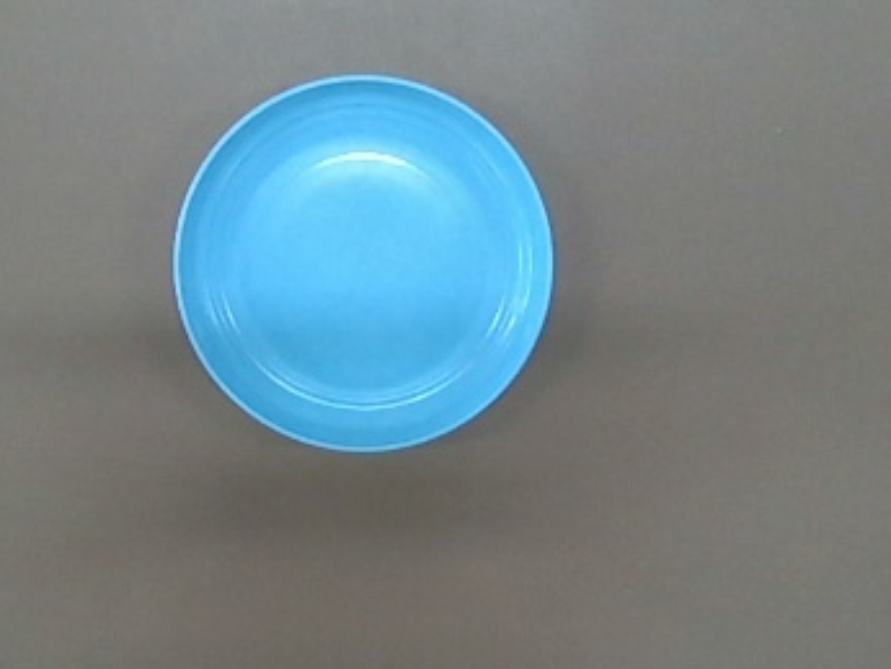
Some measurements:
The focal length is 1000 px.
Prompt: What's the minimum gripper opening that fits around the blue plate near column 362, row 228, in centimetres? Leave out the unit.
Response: 19.7

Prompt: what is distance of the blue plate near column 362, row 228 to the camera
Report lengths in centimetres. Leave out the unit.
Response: 53.5

